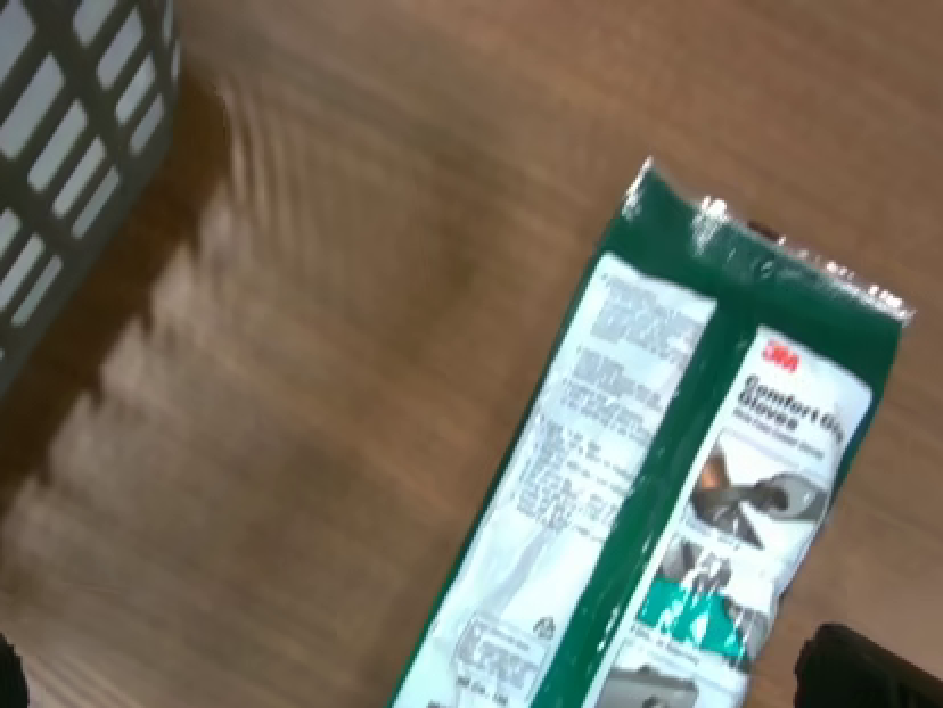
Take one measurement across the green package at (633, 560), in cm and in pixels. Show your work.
Physical size ≈ 12.1 cm
Opposite edges: (491, 492), (768, 625)
Size in pixels = √((768 - 491)² + (625 - 492)²) = 307 px
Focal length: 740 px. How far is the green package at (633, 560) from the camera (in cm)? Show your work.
Depth = focal length · physical size / size in pixels = 740 · 12.1 / 307 = 29.2 cm
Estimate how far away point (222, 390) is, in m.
0.30
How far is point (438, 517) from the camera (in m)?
0.30
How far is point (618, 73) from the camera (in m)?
0.34
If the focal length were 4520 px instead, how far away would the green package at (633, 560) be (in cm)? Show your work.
Depth = focal length · physical size / size in pixels = 4520 · 12.1 / 307 = 178.1 cm
